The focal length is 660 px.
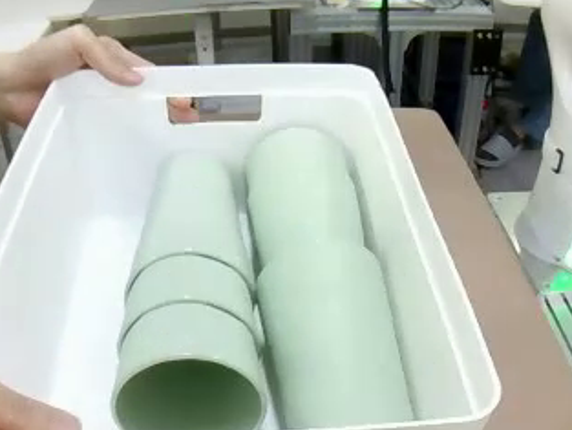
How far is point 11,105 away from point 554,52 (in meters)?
0.685

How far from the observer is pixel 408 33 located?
6.688 ft

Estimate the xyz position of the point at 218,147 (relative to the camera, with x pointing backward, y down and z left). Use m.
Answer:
(-0.543, -0.056, 0.055)

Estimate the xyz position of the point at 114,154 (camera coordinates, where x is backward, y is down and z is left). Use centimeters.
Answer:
(-53.5, -5.1, 14.1)

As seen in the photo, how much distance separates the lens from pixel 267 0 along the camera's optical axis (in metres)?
1.761

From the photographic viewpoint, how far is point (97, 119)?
1.708ft

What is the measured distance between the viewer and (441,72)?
242.2 cm

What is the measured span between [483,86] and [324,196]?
5.900ft

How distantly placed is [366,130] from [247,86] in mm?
101

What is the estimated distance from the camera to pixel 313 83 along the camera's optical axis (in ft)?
1.724

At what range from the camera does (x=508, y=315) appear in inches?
25.77

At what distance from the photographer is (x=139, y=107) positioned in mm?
521

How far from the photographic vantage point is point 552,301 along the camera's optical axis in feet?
2.834

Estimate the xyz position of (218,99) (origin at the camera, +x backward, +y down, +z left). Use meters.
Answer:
(-0.527, -0.093, 0.054)

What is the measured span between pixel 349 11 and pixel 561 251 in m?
1.190

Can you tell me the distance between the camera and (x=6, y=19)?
5.975 ft
